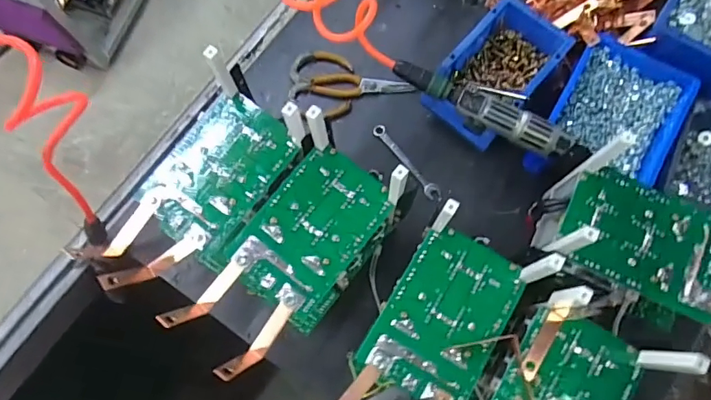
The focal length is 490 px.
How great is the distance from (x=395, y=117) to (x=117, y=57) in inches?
16.53

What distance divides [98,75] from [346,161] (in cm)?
45.6

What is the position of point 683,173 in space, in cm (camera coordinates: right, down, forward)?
(43.1, -3.4, 64.3)

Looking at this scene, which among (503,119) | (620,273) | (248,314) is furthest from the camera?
(248,314)

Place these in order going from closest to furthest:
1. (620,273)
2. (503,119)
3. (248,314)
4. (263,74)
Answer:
(620,273), (503,119), (248,314), (263,74)

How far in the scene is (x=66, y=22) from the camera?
2.067ft

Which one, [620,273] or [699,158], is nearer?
[620,273]

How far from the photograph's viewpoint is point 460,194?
0.657m

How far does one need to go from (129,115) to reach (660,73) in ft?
2.417

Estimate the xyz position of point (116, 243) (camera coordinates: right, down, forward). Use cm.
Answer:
(-25.4, 4.6, 52.0)

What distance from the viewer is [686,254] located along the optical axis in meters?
0.498

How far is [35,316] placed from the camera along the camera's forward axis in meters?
0.638

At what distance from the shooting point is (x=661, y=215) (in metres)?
0.507

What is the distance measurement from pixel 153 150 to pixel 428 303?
44.1 cm

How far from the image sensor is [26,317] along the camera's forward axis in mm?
637

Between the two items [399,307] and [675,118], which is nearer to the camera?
[399,307]

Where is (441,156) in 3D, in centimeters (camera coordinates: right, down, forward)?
(11.8, -6.0, 66.9)

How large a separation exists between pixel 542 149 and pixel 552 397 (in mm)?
271

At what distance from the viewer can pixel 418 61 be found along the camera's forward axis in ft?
2.408

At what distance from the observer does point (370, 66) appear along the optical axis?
70.7 centimetres

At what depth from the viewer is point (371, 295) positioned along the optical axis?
24.21 inches

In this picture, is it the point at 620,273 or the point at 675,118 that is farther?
the point at 675,118

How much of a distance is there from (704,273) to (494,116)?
0.268 m
